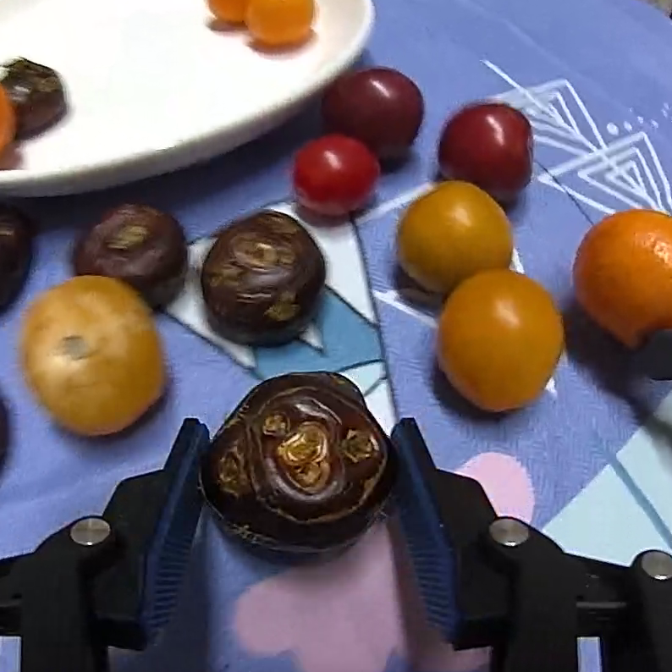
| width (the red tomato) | 0.030 m |
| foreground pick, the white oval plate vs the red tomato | the red tomato |
